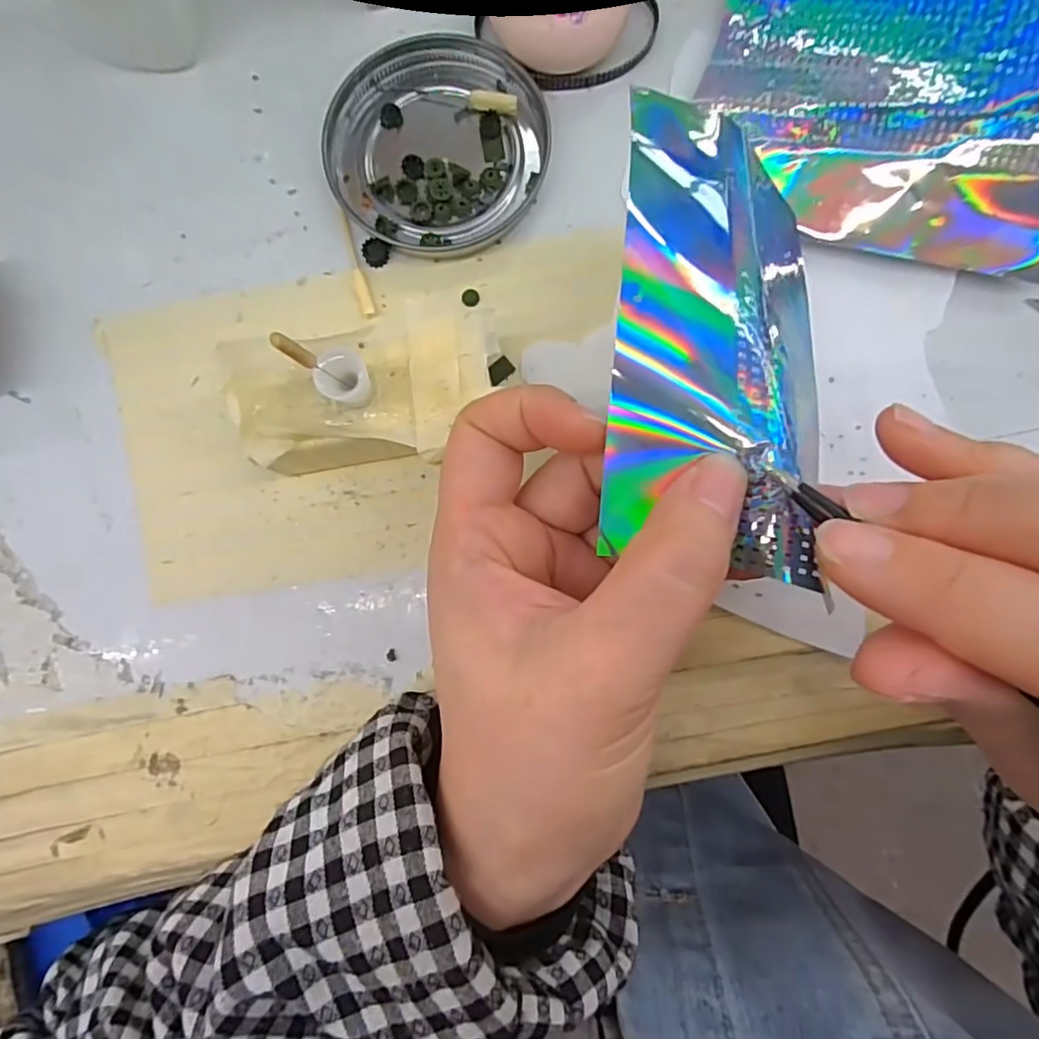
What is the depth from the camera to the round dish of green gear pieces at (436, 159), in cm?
21.7
